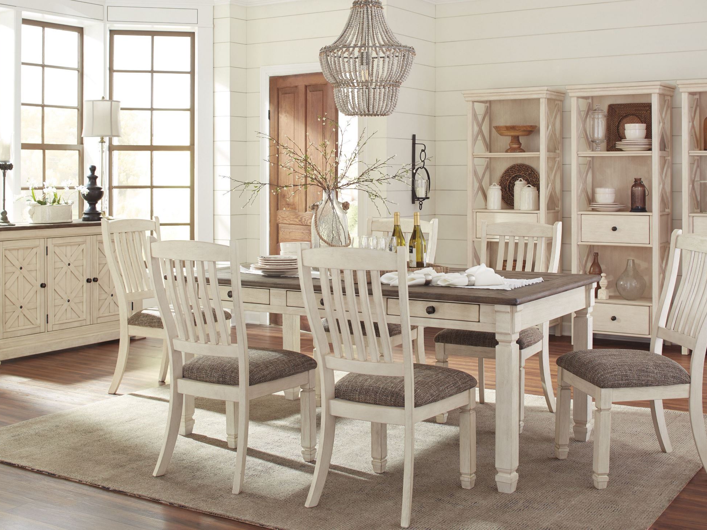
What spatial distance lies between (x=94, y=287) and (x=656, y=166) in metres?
4.04

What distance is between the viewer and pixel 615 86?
19.2 feet

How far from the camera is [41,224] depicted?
18.8 feet

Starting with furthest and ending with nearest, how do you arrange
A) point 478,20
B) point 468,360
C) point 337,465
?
point 478,20
point 468,360
point 337,465

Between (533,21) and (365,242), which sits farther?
(533,21)

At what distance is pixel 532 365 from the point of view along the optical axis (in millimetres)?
5471

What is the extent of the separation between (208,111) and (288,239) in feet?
4.07

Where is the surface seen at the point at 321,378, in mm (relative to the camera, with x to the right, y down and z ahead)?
(-118, 423, 3126)

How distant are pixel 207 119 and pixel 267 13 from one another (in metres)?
1.00

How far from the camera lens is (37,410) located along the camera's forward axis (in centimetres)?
443

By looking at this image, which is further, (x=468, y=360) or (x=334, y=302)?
(x=468, y=360)

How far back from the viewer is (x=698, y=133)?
592cm

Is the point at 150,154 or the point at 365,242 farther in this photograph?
the point at 150,154

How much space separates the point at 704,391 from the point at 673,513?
197 cm

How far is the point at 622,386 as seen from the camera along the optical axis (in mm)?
3229

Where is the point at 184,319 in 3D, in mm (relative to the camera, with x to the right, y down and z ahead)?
(-679, 220, 3383)

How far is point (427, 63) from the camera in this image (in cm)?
680

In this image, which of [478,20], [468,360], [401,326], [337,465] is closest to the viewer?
[401,326]

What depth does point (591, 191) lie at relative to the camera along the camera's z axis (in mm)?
6296

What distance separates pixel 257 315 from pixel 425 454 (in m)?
3.57

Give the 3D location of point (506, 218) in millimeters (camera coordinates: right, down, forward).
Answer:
(1163, -356, 6389)

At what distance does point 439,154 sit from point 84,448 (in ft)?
13.4

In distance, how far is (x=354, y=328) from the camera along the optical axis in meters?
2.98
